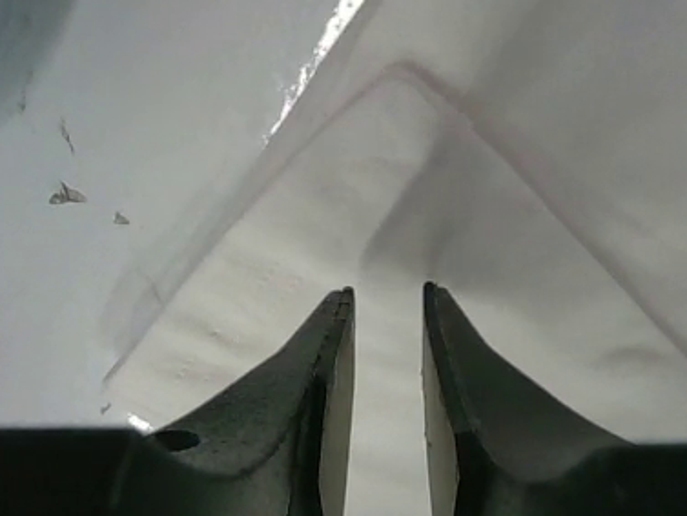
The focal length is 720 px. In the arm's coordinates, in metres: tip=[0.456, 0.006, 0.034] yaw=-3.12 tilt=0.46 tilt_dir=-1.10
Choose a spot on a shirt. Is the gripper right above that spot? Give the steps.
Shirt: at (620, 143)
Where the gripper would land: (403, 260)
Offset right in the image ~ 0.045 m
Offset up in the image ~ 0.033 m
Image right, in the arm's axes = (cos(yaw), sin(yaw)) = (cos(-3.12), sin(-3.12)) = (-1.000, -0.022)
Image up, in the arm's axes = (-sin(yaw), cos(yaw)) = (0.022, -1.000)
Move = offset right * image right + offset up * image up = 0.045 * (-1.000, -0.022) + 0.033 * (0.022, -1.000) = (-0.044, -0.034) m
Goal = tip + move = (0.456, 0.006) + (-0.044, -0.034) = (0.412, -0.028) m
Distance to move = sqrt((-0.044)**2 + (-0.034)**2) = 0.056 m
Lined up (within 0.02 m)? 0.056 >= 0.02, so no
